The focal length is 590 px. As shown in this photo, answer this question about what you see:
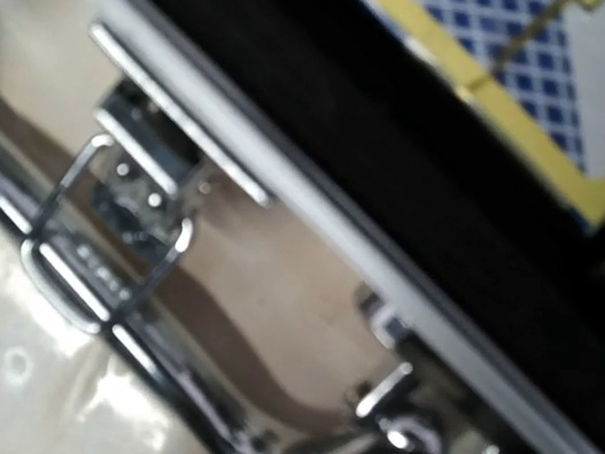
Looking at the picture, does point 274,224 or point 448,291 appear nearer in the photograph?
point 448,291

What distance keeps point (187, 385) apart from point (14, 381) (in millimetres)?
39

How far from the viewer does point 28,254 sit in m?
0.08

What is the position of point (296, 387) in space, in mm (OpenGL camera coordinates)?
(-1, -27, -95)

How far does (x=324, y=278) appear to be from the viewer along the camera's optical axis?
0.307 ft

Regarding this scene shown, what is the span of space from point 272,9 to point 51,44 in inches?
2.08

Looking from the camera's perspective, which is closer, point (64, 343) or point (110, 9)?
point (110, 9)

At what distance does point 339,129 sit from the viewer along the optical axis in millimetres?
61

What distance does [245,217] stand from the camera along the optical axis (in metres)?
0.09

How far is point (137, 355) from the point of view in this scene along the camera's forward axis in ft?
0.28

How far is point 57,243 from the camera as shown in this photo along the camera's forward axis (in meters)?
0.09

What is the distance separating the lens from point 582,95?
0.06m

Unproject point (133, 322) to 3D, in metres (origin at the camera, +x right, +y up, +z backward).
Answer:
(-0.025, -0.014, -0.086)

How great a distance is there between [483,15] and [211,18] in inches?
1.23

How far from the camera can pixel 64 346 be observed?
0.10 meters

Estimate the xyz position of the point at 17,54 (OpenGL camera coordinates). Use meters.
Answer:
(-0.051, 0.030, -0.096)

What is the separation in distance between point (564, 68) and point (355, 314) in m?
0.05

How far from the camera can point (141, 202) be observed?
76 mm

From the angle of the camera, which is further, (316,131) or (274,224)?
(274,224)

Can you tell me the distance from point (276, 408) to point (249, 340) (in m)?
0.01
